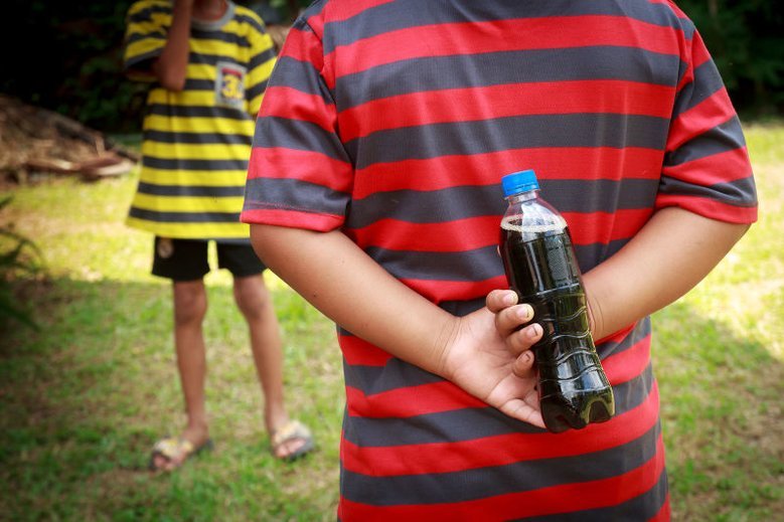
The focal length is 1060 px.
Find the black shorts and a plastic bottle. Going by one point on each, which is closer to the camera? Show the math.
Black shorts: at (198, 262), depth ≈ 175.9 cm
Plastic bottle: at (553, 307), depth ≈ 94.7 cm
Compare the depths: 94.7 < 175.9
Answer: plastic bottle
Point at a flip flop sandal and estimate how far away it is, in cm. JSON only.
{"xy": [175, 451], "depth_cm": 181.9}
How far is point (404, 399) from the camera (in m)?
0.972
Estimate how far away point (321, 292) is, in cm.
95.5
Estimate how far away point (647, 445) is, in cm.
100.3
